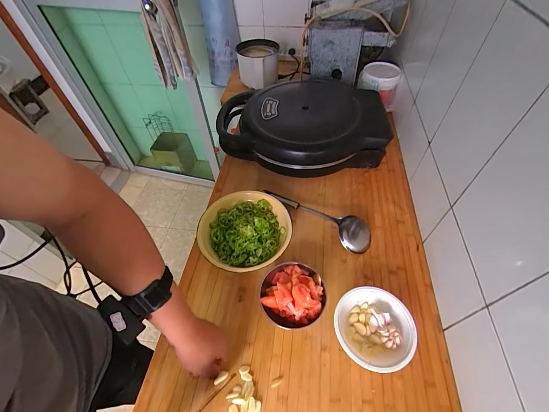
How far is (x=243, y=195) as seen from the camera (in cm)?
69.6

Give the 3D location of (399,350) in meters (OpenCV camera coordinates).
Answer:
(0.227, 0.260, 0.478)

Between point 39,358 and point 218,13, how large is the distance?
118.5 centimetres

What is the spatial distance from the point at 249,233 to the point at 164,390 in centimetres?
33.7

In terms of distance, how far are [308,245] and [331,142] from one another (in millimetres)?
278

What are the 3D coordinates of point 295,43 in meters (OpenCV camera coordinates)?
(0.101, -0.773, 1.258)

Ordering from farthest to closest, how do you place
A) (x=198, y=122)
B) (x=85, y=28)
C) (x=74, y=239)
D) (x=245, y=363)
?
(x=198, y=122) > (x=85, y=28) > (x=245, y=363) > (x=74, y=239)

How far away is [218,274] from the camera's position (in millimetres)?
617

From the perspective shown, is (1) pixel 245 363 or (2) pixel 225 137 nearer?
(1) pixel 245 363

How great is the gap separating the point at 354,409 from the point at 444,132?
66.2 centimetres

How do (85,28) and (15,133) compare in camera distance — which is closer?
(15,133)

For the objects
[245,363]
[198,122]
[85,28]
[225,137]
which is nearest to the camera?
[245,363]

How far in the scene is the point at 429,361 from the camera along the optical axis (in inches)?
19.36

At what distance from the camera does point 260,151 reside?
2.384ft

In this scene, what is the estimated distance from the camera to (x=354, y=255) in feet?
2.06

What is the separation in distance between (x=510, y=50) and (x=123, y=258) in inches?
30.88

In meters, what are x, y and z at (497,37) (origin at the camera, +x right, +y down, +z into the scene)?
(0.420, -0.317, 0.498)

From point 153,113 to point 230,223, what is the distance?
1212mm

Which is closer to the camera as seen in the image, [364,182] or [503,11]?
[503,11]

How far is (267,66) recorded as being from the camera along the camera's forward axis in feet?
3.35

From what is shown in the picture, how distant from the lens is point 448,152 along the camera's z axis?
71.6 centimetres

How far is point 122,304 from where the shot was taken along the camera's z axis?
379 mm

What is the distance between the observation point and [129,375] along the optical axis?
576mm
